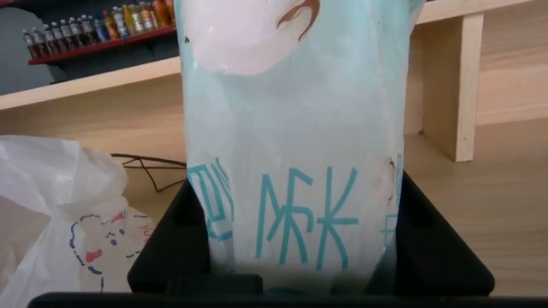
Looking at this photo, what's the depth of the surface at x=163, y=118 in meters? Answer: 0.470 m
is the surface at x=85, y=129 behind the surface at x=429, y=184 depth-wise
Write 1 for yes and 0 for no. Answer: 1
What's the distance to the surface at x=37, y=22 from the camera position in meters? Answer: 2.002 m
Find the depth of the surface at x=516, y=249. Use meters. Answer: 0.209 m
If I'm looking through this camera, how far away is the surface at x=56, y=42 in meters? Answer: 2.016 m
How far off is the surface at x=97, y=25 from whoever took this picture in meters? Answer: 1.918 m
